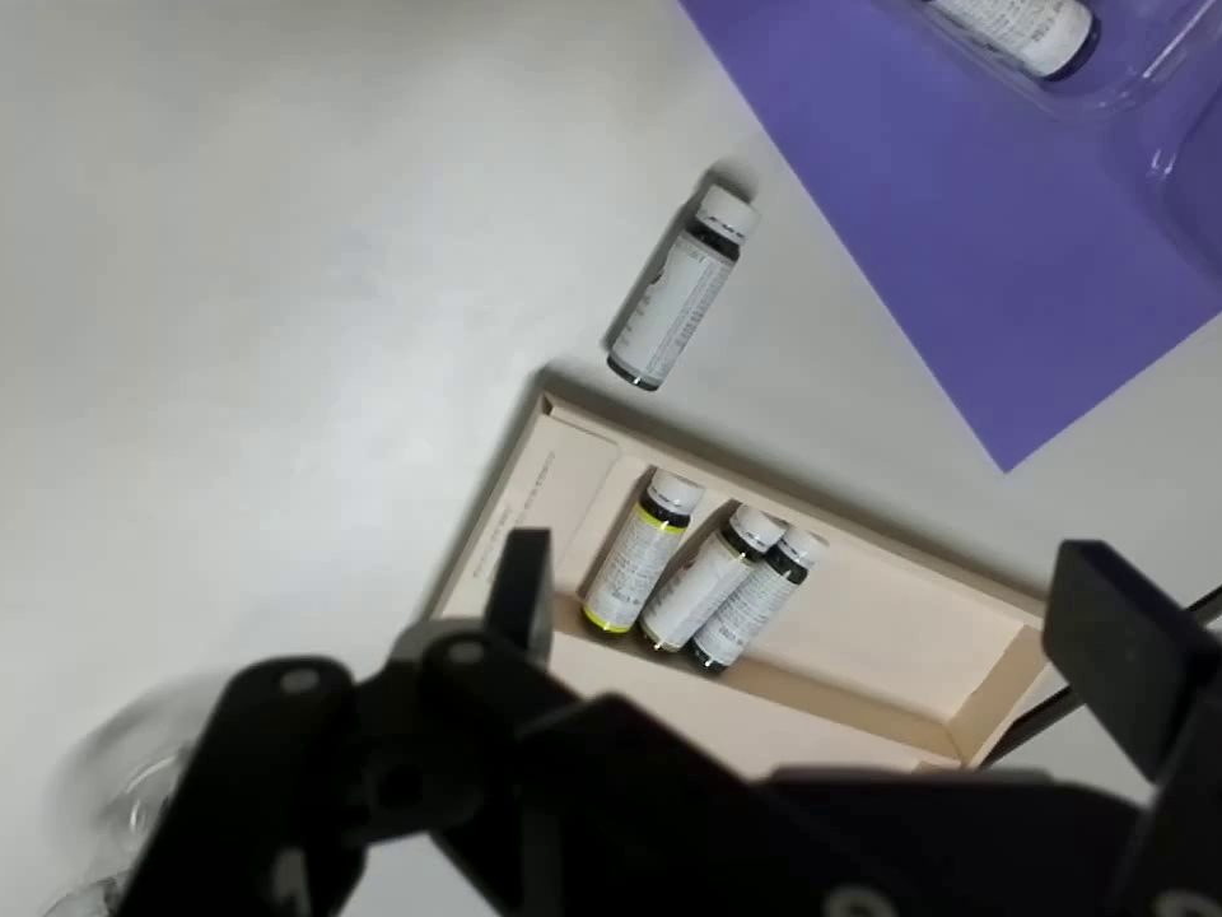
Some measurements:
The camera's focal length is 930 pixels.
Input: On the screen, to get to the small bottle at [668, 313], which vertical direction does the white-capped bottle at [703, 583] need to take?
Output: up
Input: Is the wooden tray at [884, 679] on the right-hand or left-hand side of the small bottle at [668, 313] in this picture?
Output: right
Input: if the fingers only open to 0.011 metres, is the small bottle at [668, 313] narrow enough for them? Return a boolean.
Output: false
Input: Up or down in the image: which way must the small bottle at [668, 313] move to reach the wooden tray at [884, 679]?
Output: down
